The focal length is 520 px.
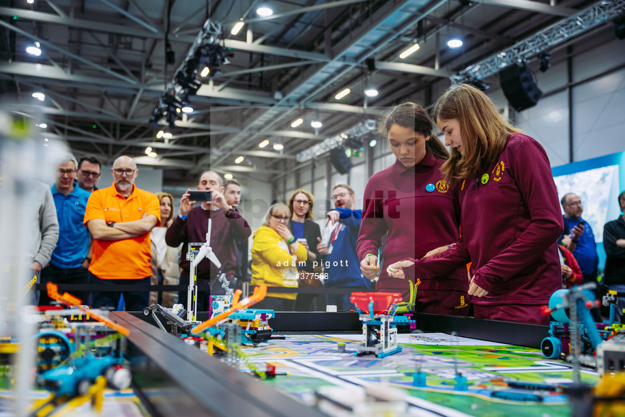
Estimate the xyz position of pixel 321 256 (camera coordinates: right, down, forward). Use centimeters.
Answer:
(5, 27, 289)

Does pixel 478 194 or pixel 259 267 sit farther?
pixel 259 267

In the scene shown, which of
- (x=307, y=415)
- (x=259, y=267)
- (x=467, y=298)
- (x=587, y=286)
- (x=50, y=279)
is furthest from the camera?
(x=50, y=279)

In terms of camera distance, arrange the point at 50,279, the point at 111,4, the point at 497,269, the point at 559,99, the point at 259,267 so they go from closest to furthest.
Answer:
1. the point at 497,269
2. the point at 259,267
3. the point at 50,279
4. the point at 111,4
5. the point at 559,99

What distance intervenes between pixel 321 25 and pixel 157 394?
810 centimetres

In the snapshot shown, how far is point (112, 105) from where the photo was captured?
34.9 ft

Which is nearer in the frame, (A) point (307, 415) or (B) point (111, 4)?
(A) point (307, 415)

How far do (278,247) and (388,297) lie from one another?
1503mm

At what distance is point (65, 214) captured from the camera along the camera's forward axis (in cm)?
372

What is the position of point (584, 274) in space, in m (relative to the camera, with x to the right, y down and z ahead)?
(2.93, 0.71, 5.64)

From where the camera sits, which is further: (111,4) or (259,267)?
(111,4)

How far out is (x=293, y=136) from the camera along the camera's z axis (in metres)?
3.13

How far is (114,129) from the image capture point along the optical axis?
13.7 m

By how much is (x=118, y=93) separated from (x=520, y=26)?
7723 millimetres

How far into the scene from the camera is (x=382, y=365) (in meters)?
1.12

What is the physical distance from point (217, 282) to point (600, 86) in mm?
7009

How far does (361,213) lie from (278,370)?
1.87 metres

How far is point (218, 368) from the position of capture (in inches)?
28.6

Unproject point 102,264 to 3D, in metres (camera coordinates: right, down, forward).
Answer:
(-1.37, 0.37, 3.43)

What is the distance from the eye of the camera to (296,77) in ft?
32.2

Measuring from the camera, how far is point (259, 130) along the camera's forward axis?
3.02 metres

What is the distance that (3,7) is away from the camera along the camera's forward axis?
6.70 m

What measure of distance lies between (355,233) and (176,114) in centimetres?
574
